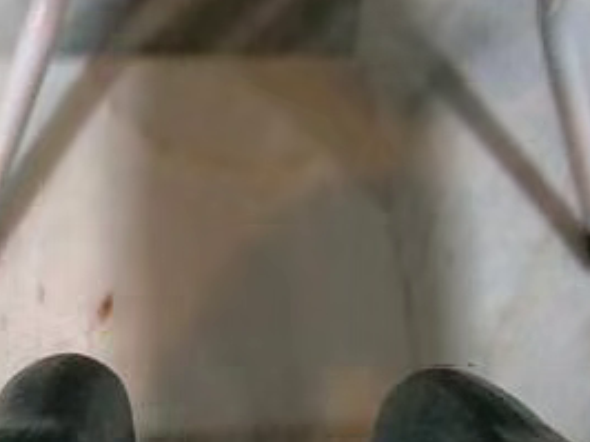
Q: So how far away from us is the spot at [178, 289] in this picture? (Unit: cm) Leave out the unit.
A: 66.5
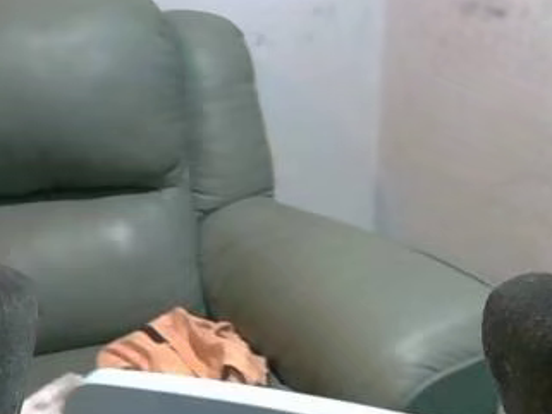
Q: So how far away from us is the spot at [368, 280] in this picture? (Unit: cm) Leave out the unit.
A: 91.2
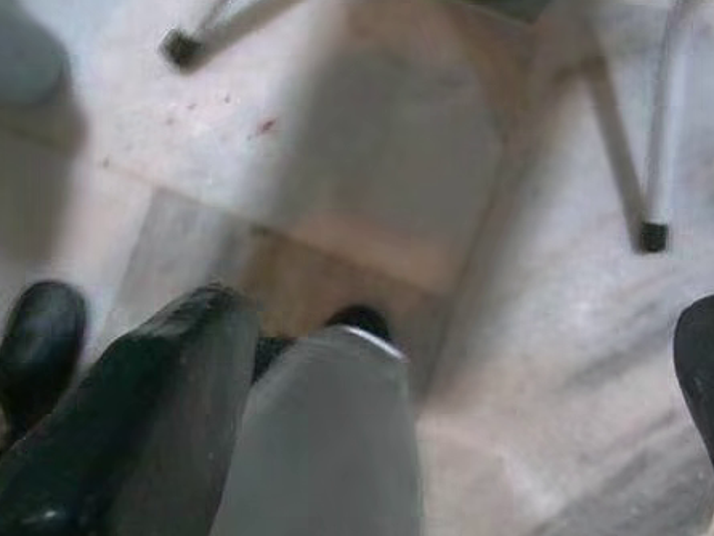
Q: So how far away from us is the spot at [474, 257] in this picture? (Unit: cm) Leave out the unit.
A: 63.8
